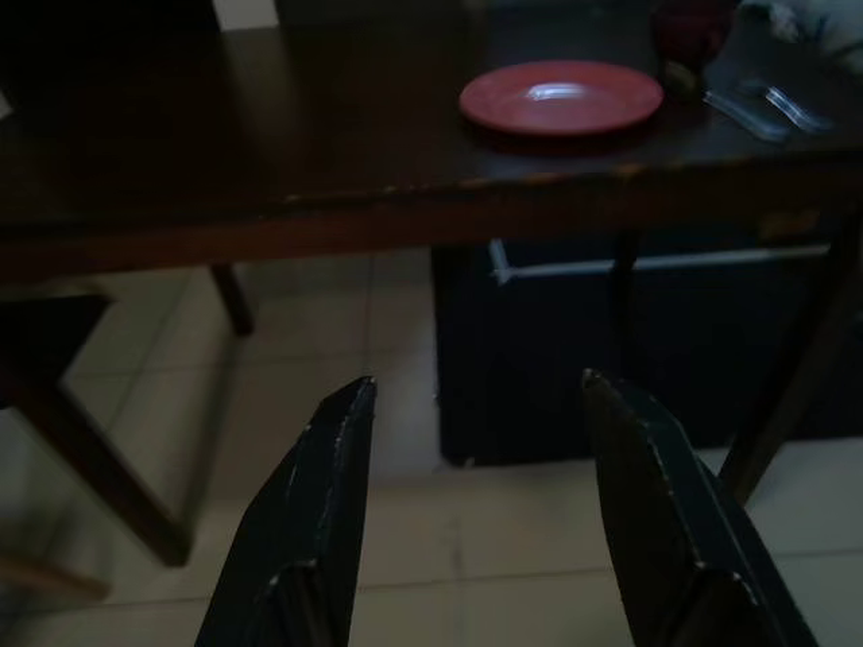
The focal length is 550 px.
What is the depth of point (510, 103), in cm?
55.2
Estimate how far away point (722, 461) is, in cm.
94.4
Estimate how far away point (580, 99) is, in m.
0.55
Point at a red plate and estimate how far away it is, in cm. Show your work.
Location: (549, 97)
Edges: (460, 98), (662, 98)
Size in pixels = 662 - 460 = 202 px
Physical size ≈ 19.2 cm
Distance = focal length * physical size / size in pixels = 550 * 19.2 / 202 = 52.3 cm
